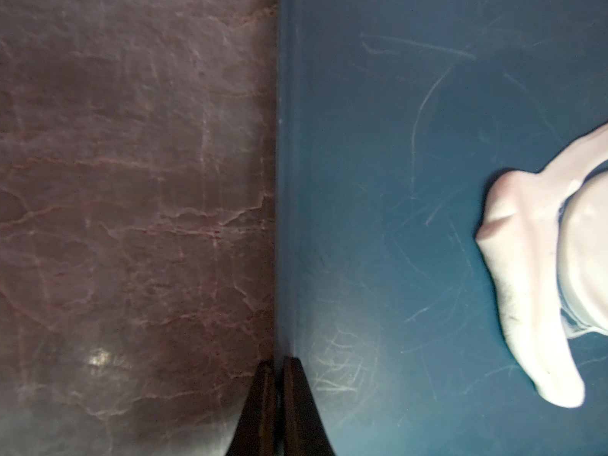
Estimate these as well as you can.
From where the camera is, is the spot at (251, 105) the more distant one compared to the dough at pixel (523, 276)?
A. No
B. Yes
A

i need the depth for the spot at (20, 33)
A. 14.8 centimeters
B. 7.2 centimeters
B

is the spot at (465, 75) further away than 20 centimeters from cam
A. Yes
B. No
B

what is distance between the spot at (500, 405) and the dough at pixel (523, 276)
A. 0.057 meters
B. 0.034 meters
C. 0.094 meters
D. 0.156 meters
A

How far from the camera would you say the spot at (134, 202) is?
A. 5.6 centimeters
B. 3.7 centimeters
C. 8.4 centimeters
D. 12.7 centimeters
C

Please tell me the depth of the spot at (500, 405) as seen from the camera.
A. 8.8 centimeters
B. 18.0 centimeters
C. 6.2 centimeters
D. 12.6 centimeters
D

